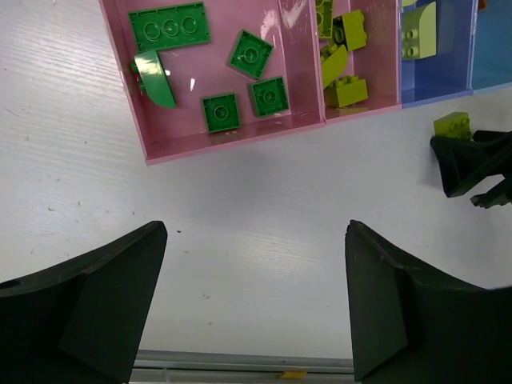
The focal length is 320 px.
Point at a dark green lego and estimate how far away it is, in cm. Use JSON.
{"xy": [269, 98], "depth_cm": 30.8}
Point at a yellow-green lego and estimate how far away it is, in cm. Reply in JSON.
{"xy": [454, 126], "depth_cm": 36.1}
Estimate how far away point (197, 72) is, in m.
0.292
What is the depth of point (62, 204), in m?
0.303
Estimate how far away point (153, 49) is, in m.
0.270
